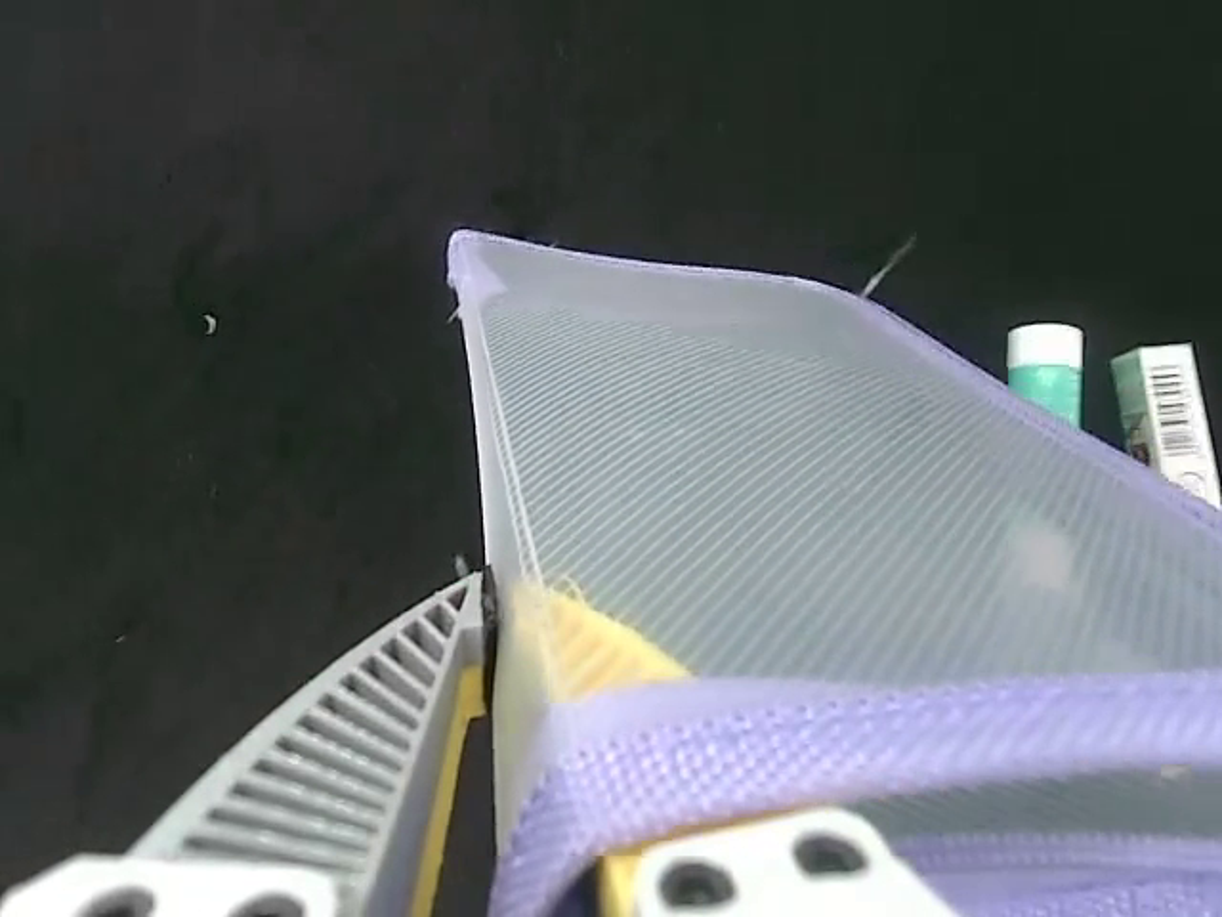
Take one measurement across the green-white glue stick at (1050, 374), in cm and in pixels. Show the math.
Physical size ≈ 2.0 cm
Edges: (1009, 374), (1081, 374)
Apparent size = 1081 − 1009 = 72 px
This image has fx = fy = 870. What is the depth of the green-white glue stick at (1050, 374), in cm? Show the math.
Distance from the camera = focal length × physical size / apparent size = 870 × 2.0 / 72 = 24.2 cm
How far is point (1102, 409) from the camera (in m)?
0.269
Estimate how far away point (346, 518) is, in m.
0.271
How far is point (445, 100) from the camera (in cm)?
28.5
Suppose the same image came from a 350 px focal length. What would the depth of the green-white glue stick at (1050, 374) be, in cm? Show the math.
Distance from the camera = focal length × physical size / apparent size = 350 × 2.0 / 72 = 9.7 cm
